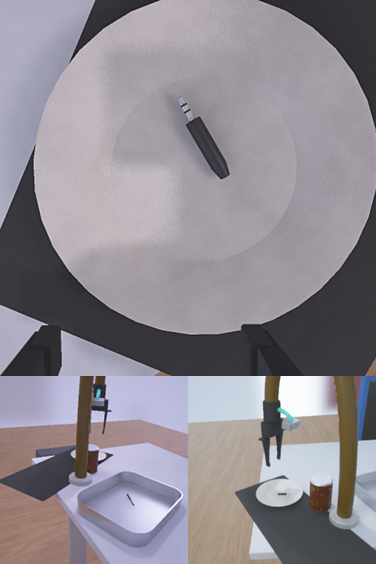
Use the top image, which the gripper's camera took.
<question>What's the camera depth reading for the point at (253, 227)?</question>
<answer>10.5 in.</answer>
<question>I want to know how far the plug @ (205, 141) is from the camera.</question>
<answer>9.7 in.</answer>
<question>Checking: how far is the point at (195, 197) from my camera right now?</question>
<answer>10.2 in.</answer>
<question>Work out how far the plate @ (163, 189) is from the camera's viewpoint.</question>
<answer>10.1 in.</answer>
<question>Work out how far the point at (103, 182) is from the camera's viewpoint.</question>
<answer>9.9 in.</answer>
